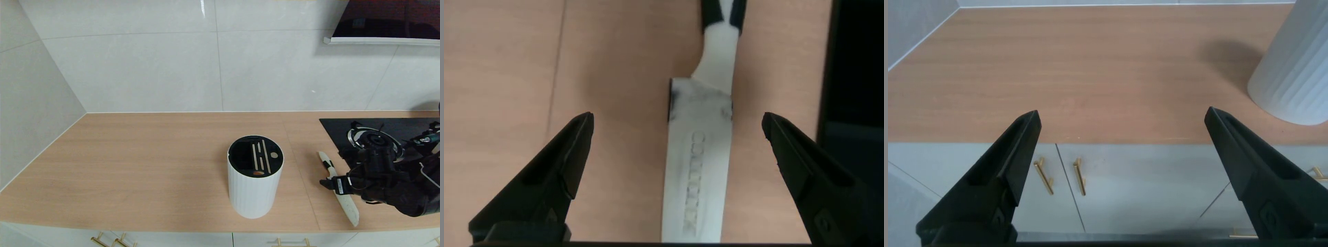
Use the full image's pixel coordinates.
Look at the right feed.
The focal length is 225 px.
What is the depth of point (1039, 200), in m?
0.709
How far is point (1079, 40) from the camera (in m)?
0.627
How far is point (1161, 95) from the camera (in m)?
0.482
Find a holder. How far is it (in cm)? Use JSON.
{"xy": [1294, 69], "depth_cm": 37.8}
